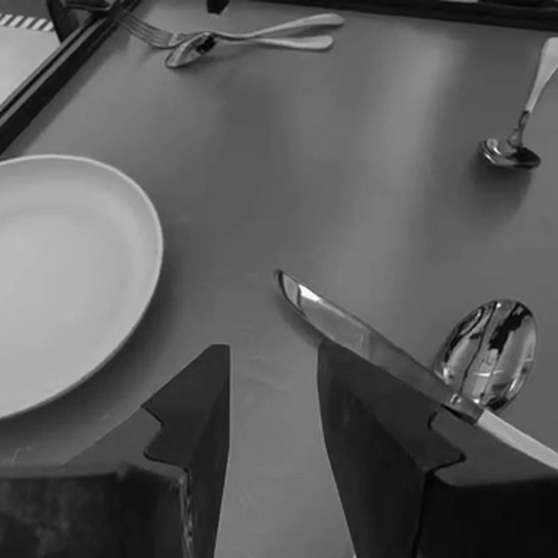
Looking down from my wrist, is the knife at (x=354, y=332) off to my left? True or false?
False

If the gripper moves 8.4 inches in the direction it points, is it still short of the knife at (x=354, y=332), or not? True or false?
False

